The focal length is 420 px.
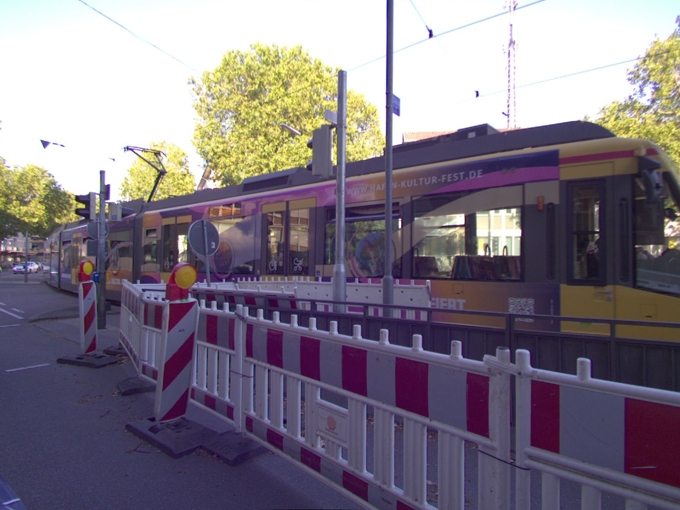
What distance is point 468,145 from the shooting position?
6.29 metres

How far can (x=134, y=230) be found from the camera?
12.5 meters

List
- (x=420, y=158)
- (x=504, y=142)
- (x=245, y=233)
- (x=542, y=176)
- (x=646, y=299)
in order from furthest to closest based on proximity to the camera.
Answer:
(x=245, y=233), (x=420, y=158), (x=504, y=142), (x=542, y=176), (x=646, y=299)

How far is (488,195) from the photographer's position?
594cm

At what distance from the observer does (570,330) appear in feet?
17.6

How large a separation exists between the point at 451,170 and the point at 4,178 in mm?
75199

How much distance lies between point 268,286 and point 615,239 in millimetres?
5675

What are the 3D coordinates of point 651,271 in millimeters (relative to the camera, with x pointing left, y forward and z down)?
(-3579, 5130, 189)

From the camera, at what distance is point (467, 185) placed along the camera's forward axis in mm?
6113

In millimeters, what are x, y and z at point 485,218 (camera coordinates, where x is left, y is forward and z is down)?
(-1997, 5995, -491)

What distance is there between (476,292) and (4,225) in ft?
243

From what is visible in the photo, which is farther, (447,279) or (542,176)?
(447,279)

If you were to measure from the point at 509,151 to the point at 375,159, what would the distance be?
2.23 m

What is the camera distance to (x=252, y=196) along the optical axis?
29.8 ft

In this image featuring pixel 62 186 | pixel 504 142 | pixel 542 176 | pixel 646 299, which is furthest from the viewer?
pixel 62 186

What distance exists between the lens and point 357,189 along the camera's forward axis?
7.26 meters

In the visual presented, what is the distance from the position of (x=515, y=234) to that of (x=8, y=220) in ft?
236

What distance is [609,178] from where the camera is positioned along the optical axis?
510cm

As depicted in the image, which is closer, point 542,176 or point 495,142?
point 542,176

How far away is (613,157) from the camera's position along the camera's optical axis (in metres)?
5.39

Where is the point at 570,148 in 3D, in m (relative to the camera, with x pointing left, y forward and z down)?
(-2.84, 5.45, -1.29)

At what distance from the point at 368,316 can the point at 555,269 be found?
2483mm

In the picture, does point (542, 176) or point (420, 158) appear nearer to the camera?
point (542, 176)
